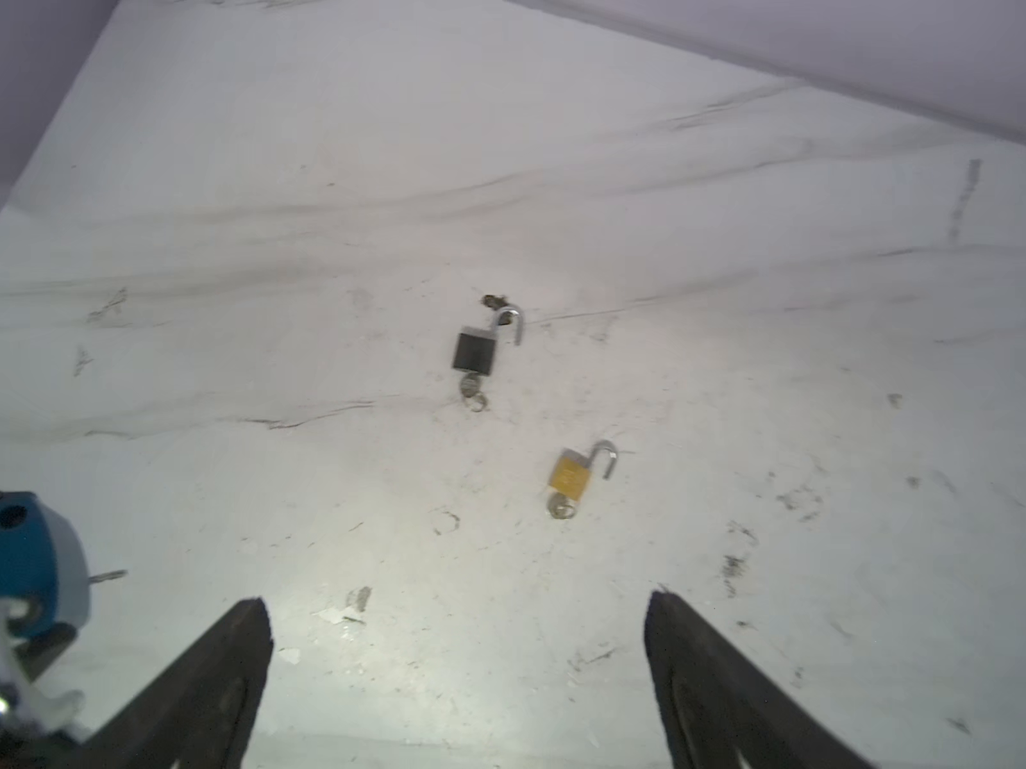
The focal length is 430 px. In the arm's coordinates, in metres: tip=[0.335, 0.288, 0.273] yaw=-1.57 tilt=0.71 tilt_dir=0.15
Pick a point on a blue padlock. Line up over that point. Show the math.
Blue padlock: pixel (35, 567)
Spot straight below the gripper: (490, 519)
Error right in the picture ≈ -0.119 m
Error up in the picture ≈ 0.006 m (as if seen from straight overhead; perspective puts the point's pixel below the landing spot)
Picture right, in the arm's axes = (cos(yaw), sin(yaw)) = (cos(-1.57), sin(-1.57)) = (0.001, -1.000)
Picture up, in the arm's axes = (-sin(yaw), cos(yaw)) = (1.000, 0.001)
Move = error right × picture right + error up × picture up = -0.119 × (0.001, -1.000) + 0.006 × (1.000, 0.001) = (0.006, 0.119) m
Goal = tip + move = (0.335, 0.288) + (0.006, 0.119) = (0.341, 0.407) m
Length of the move = √(0.006² + 0.119²) = 0.119 m
Lined up to begin with (within 0.02 m)? 0.119 ≥ 0.02, so no
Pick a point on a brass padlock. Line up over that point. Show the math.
Brass padlock: pixel (570, 476)
Spot straight below the gripper: (490, 519)
Error right in the picture ≈ 0.062 m
Error up in the picture ≈ 0.030 m
Picture right, in the arm's axes = (cos(yaw), sin(yaw)) = (cos(-1.57), sin(-1.57)) = (0.001, -1.000)
Picture up, in the arm's axes = (-sin(yaw), cos(yaw)) = (1.000, 0.001)
Move = error right × picture right + error up × picture up = 0.062 × (0.001, -1.000) + 0.030 × (1.000, 0.001) = (0.030, -0.062) m
Goal = tip + move = (0.335, 0.288) + (0.030, -0.062) = (0.365, 0.226) m
Length of the move = √(0.030² + (-0.062)²) = 0.069 m
Lined up to begin with (within 0.02 m)? 0.069 ≥ 0.02, so no
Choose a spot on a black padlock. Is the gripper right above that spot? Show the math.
Black padlock: pixel (476, 343)
Spot straight below the gripper: (490, 519)
Error right in the picture ≈ -0.007 m
Error up in the picture ≈ 0.131 m
Picture right, in the arm's axes = (cos(yaw), sin(yaw)) = (cos(-1.57), sin(-1.57)) = (0.001, -1.000)
Picture up, in the arm's axes = (-sin(yaw), cos(yaw)) = (1.000, 0.001)
Move = error right × picture right + error up × picture up = -0.007 × (0.001, -1.000) + 0.131 × (1.000, 0.001) = (0.131, 0.007) m
Goal = tip + move = (0.335, 0.288) + (0.131, 0.007) = (0.466, 0.295) m
Length of the move = √(0.131² + 0.007²) = 0.131 m
Lined up (within 0.02 m)? 0.131 ≥ 0.02, so no
